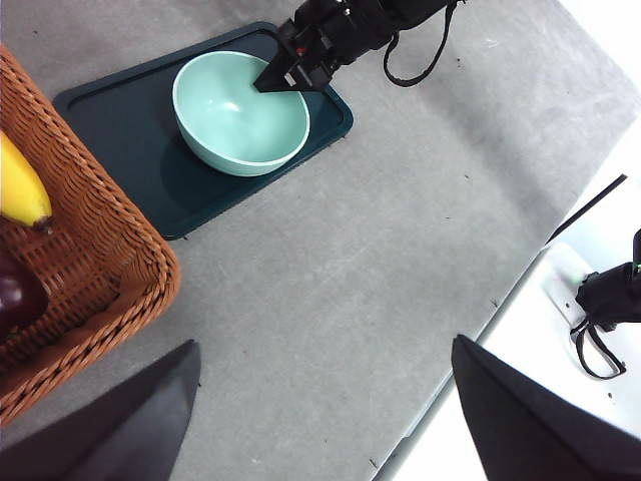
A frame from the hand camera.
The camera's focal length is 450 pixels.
1. When you look at this photo, can you tell me which of the two, the point at (343, 57) or the plum located at (15, 296), is positioned farther away from the camera that took it?
point at (343, 57)
2. Next, the distance between the plum located at (15, 296) and the point at (378, 446). Measure in metres. Number only.
0.296
3. For the point at (148, 321) and the point at (405, 326), whose distance to the camera is larger?
point at (405, 326)
4. Estimate the distance between the camera and the point at (87, 276). Measure in metres. Number only.
0.348
5. Please determine how far apart the point at (120, 46) and the point at (110, 377) are. Measure in metres. Number only.
0.315
6. Judging from the image, how far is the point at (148, 321) from the point at (405, 326), in metres? Number only.
0.243
7. How much distance separates the camera from the point at (378, 446), in metres? Number only.
0.390
8. How much distance separates the camera from the point at (120, 46), in metres? Number only.
0.448
